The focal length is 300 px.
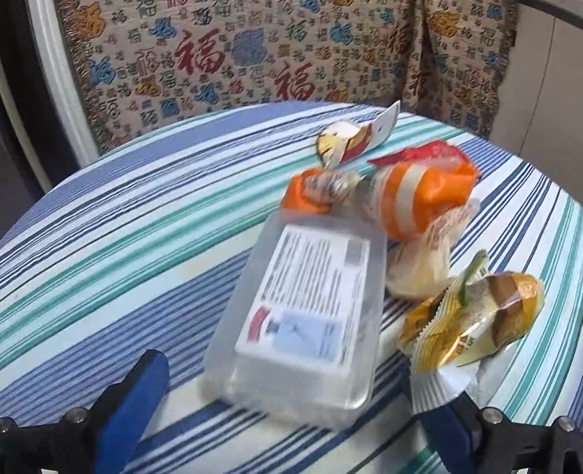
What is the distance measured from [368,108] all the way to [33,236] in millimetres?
388

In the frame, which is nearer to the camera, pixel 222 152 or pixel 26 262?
pixel 26 262

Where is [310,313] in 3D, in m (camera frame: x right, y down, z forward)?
(0.007, 0.027, 0.102)

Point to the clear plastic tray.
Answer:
[304,318]

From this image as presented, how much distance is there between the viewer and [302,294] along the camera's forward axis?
0.356ft

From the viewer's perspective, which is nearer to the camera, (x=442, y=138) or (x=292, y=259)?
(x=292, y=259)

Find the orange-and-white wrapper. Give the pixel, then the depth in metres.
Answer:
[417,196], 0.115 metres

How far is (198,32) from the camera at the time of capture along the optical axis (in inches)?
22.24

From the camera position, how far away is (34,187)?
0.56m

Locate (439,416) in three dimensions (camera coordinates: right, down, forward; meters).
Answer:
(0.046, 0.054, 0.072)

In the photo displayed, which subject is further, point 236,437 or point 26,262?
point 26,262

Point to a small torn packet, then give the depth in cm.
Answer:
[353, 142], 21.6 cm

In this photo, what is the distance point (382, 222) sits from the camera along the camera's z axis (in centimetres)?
13.3

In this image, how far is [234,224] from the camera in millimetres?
189

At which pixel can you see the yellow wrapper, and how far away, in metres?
(470, 323), 0.078 metres

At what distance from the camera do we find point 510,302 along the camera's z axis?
0.08 metres

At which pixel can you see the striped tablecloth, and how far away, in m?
[94,279], 0.156 m

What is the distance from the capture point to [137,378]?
0.273ft

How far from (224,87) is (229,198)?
2.023ft

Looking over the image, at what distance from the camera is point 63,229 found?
0.19m

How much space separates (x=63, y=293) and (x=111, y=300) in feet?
0.14

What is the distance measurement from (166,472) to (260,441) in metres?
0.04
